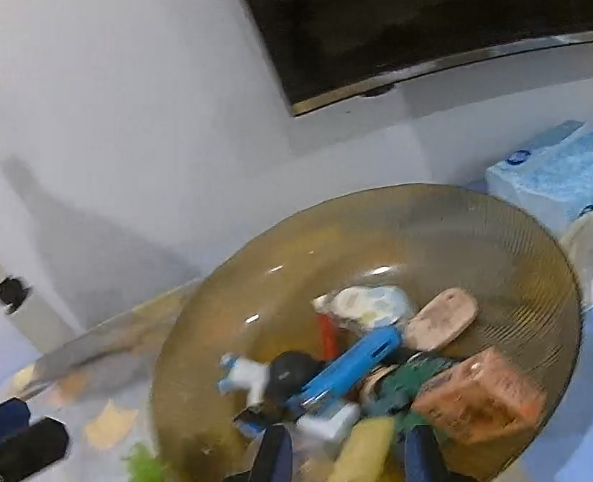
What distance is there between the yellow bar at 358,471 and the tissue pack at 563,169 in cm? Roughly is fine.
~30cm
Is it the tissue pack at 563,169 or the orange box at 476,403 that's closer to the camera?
the orange box
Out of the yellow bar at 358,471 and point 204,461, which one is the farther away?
point 204,461
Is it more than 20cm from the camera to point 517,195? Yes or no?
yes
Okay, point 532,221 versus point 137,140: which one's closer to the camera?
point 532,221
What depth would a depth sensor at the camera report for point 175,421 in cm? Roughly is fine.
~25cm
